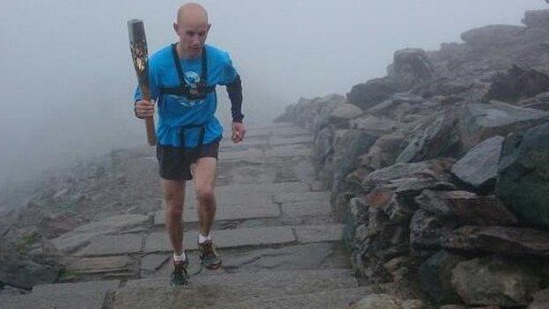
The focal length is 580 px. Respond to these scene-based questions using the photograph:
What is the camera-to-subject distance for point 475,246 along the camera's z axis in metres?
3.29

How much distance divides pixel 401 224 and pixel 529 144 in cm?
133

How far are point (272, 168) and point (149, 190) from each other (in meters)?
2.16

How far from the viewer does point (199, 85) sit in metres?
4.29

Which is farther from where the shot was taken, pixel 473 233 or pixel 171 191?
pixel 171 191

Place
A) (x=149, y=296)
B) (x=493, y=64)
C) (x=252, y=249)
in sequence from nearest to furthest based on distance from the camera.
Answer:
(x=149, y=296) < (x=252, y=249) < (x=493, y=64)

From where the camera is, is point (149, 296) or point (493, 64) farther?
point (493, 64)

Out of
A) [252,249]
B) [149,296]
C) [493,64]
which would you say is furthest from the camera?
[493,64]

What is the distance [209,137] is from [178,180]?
16.4 inches

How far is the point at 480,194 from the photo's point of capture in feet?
12.2

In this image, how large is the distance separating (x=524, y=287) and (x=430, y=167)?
1.78 meters

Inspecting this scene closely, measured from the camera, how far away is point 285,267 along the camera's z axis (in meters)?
5.34

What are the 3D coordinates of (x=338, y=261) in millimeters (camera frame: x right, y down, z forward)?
(598, 998, 5395)

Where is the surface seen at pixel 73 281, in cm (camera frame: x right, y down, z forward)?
(-179, 113, 512)

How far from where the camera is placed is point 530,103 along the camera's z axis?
18.6 ft

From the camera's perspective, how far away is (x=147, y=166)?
10.3m

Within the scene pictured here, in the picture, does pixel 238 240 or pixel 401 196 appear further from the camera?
pixel 238 240

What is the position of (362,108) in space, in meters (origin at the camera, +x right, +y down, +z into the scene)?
(1.57, -0.82, 10.30)

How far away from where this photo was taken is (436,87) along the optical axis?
9.13 metres

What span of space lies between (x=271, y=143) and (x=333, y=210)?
5.09 meters

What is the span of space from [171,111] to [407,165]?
2.16 meters

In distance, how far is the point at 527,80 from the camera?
21.4 feet

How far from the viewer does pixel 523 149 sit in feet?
10.6
